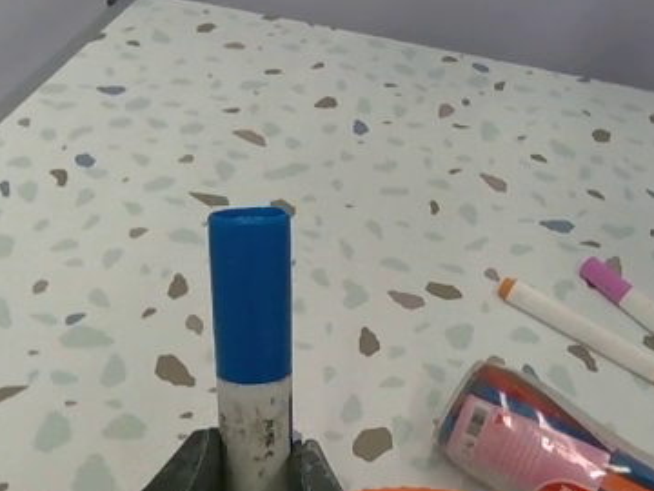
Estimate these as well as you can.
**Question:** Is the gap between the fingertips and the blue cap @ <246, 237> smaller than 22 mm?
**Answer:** no

